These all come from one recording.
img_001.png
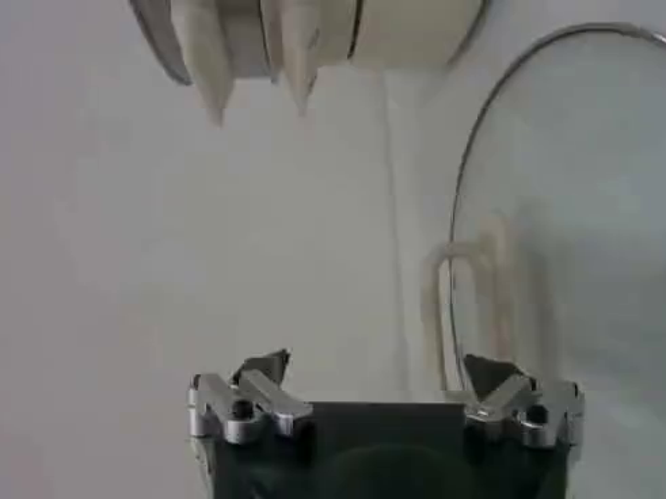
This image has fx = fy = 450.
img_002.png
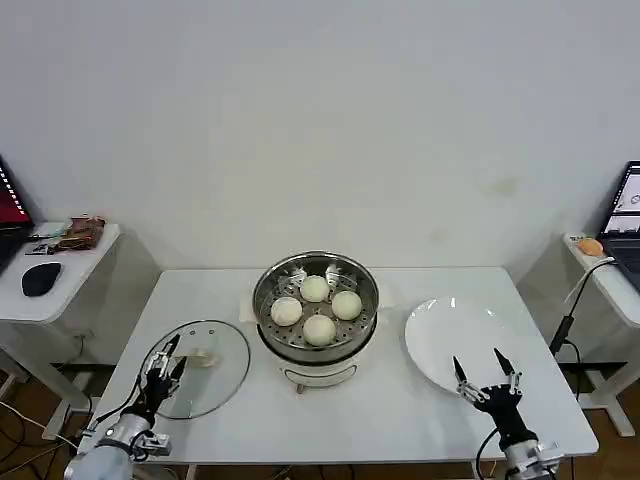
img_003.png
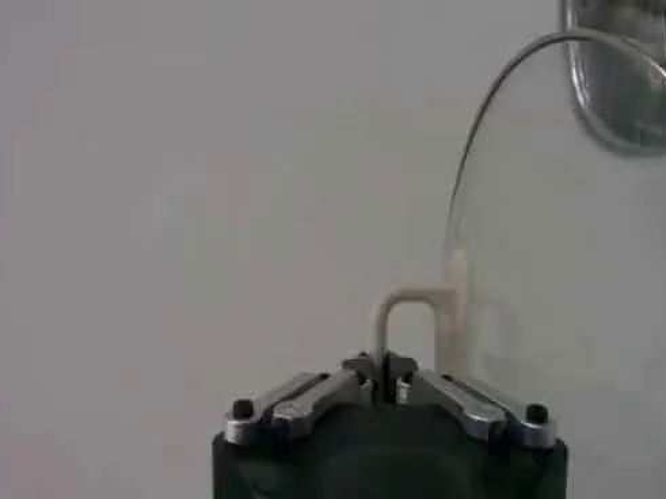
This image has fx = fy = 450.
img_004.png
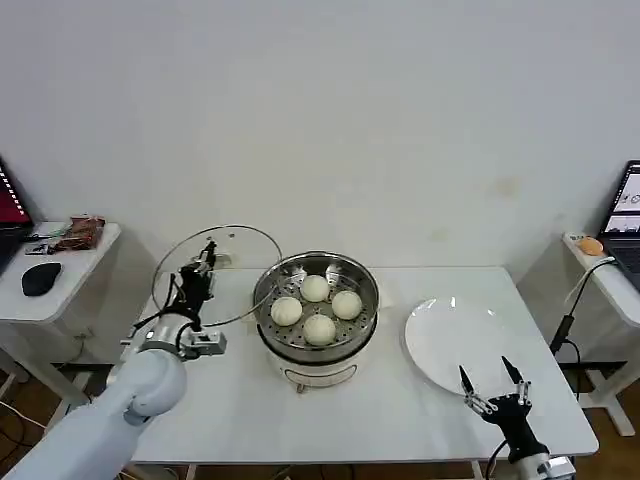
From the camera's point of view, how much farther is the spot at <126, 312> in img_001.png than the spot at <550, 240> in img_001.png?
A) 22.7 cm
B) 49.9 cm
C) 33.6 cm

C)

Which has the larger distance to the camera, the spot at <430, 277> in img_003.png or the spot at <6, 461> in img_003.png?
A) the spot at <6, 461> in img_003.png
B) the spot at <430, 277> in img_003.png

A)

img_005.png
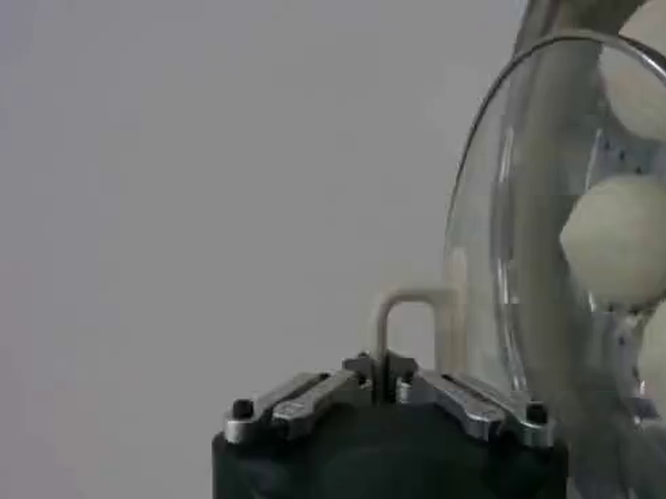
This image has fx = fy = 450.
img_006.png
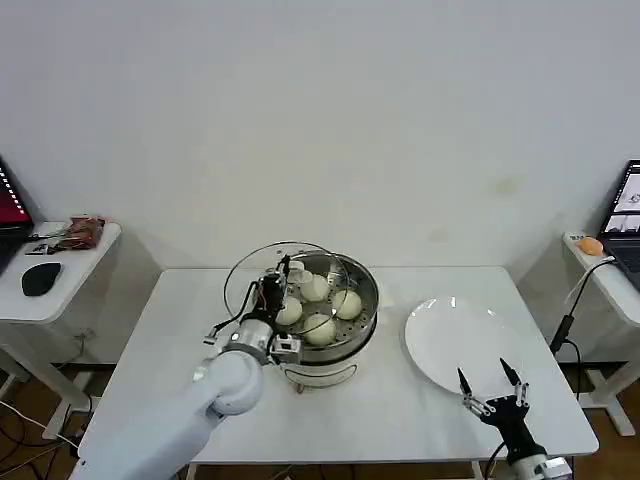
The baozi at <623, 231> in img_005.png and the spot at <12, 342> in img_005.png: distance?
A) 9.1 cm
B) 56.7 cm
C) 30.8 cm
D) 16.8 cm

B)

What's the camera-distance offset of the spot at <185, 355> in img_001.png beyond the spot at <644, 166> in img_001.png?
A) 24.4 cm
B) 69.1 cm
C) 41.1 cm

C)

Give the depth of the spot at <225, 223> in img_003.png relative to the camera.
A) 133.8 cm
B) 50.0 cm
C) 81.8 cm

B)

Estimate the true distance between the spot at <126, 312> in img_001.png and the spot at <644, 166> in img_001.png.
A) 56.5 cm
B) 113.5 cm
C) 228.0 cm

A)

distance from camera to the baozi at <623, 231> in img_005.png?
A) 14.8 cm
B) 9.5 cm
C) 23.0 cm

C)

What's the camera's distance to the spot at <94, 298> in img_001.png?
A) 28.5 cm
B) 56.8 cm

B)

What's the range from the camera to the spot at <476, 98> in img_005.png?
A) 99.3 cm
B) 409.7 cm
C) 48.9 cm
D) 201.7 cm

C)

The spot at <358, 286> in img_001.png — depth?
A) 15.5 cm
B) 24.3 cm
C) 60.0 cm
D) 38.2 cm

C)

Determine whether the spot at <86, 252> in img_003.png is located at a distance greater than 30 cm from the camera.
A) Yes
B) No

A)

